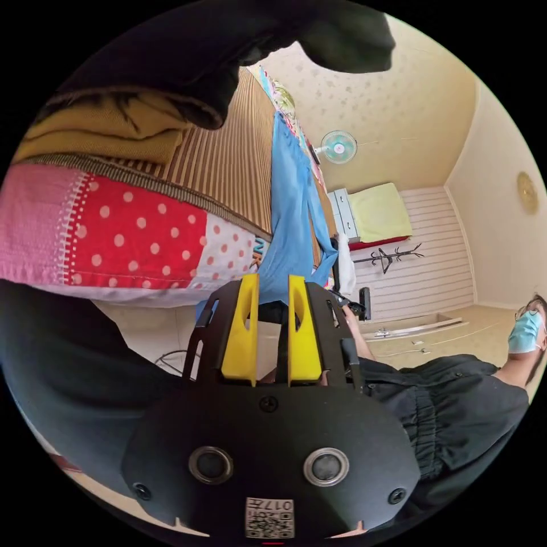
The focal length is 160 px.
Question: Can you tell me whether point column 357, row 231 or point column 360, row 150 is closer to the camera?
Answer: point column 360, row 150

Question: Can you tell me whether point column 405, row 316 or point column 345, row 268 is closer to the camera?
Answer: point column 345, row 268

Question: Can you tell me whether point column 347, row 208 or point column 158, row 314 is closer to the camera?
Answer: point column 158, row 314

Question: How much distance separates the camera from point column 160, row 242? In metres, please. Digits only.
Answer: 0.20

